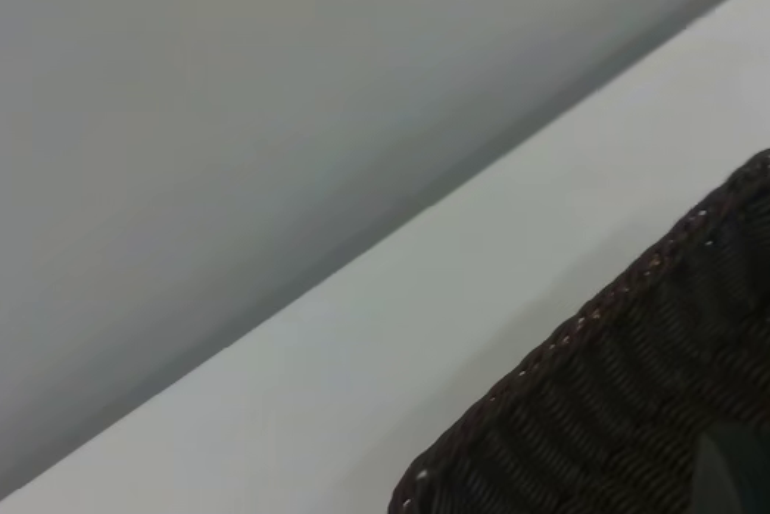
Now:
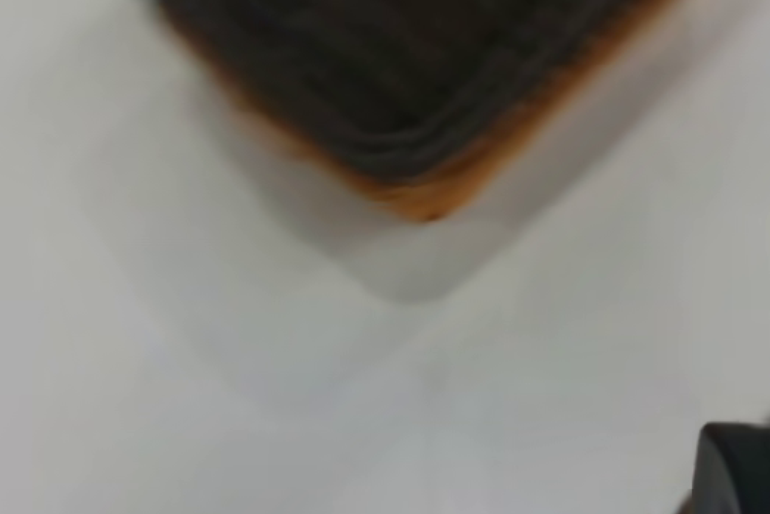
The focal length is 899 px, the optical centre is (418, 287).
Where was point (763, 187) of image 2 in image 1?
out of view
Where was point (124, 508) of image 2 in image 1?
out of view
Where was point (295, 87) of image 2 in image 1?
out of view
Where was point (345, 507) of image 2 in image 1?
out of view
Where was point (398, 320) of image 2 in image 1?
out of view
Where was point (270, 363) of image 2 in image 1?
out of view
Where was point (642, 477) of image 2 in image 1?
out of view
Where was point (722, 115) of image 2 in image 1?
out of view
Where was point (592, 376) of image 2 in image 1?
out of view
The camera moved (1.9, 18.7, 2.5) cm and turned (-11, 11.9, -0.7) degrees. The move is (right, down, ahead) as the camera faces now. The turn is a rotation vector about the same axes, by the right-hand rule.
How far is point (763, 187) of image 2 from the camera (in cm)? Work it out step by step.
Same point in image 1: out of view, so can't triangulate
Depth by eye ~ 49.4 cm
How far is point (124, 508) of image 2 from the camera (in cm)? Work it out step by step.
Same point in image 1: out of view, so can't triangulate
Depth by eye ~ 46.2 cm
